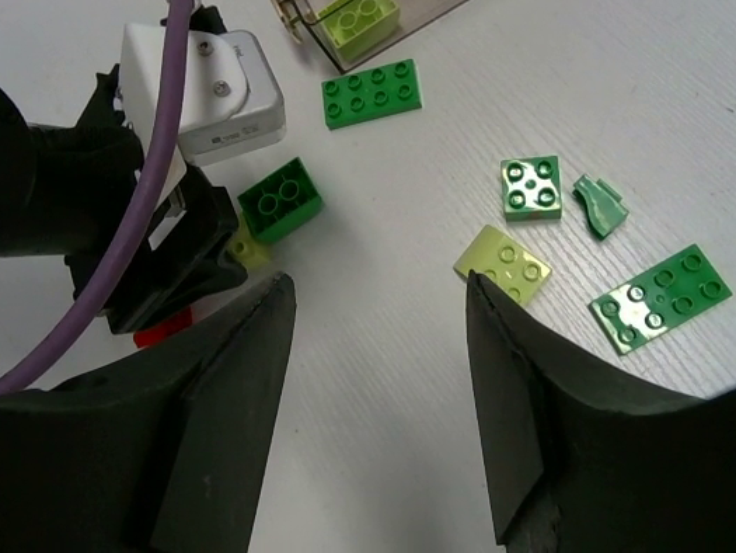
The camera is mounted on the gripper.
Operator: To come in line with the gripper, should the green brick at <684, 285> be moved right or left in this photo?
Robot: left
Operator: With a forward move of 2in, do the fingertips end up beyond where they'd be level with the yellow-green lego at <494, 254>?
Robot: no
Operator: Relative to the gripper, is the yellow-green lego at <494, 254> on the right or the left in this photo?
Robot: right
